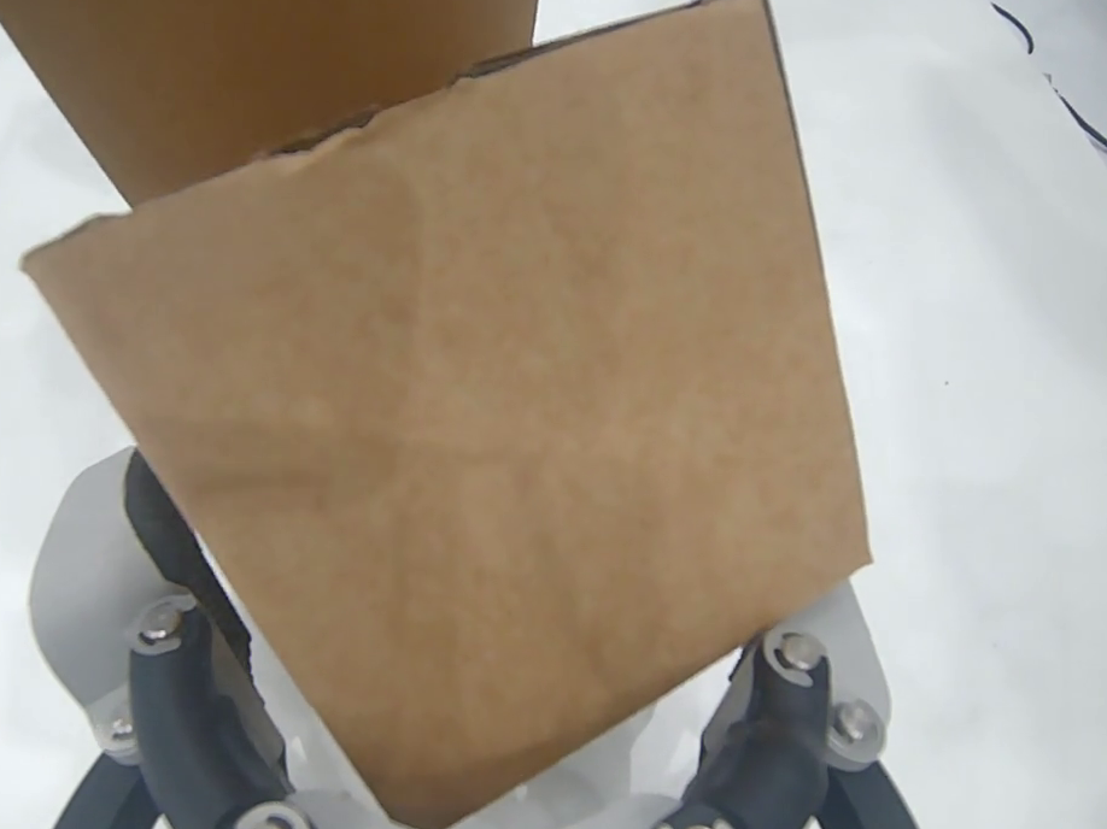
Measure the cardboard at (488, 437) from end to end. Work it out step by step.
True size ≈ 8.6 cm
Edges: (211, 547), (826, 305)
Apparent size = √((826 - 211)² + (547 - 305)²) = 661 px
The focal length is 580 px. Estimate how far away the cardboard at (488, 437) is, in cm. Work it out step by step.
Distance = focal length × true size / apparent size = 580 × 8.6 / 661 = 7.5 cm
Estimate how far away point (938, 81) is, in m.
0.223
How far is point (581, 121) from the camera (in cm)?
6.5
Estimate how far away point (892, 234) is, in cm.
19.3
